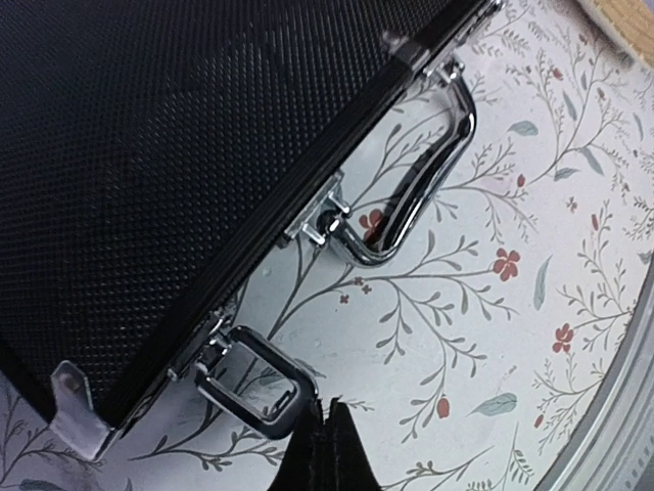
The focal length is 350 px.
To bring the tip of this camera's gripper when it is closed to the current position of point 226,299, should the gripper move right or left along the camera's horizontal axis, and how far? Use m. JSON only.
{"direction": "left", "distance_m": 0.024}

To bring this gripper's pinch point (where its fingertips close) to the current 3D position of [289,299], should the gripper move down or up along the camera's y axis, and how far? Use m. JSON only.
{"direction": "up", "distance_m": 0.028}

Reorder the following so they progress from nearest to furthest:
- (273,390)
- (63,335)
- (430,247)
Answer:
(63,335) → (273,390) → (430,247)

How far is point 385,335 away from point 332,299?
0.03m

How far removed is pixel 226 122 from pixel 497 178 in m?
0.14

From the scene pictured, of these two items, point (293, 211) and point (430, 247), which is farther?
point (430, 247)

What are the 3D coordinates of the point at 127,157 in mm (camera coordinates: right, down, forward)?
(-50, -21, 77)

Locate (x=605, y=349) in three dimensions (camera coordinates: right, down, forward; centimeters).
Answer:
(18.5, 7.1, 16.9)

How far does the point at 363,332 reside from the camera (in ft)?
0.47

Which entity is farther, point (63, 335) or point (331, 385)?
point (331, 385)

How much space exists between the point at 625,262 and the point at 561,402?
11.1cm

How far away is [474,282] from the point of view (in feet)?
0.51

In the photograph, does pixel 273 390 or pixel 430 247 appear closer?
pixel 273 390

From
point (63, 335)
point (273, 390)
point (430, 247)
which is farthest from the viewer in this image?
point (430, 247)

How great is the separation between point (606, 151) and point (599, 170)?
2.3 centimetres

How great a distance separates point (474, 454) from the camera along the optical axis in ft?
0.48

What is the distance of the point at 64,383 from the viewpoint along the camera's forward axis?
65mm

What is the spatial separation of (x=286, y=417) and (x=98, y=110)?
0.330 ft

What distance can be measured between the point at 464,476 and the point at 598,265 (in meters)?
0.15

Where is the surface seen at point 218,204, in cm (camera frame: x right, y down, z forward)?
(-2.5, -0.9, 7.9)

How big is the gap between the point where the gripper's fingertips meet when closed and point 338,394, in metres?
0.05

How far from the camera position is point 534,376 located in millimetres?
157

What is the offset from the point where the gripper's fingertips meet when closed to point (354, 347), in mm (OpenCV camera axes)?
(12, -7, 49)

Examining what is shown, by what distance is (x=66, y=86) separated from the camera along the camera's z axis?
0.249 ft

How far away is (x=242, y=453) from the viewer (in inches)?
5.04

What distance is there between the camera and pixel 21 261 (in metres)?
0.07

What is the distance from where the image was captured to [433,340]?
149 mm
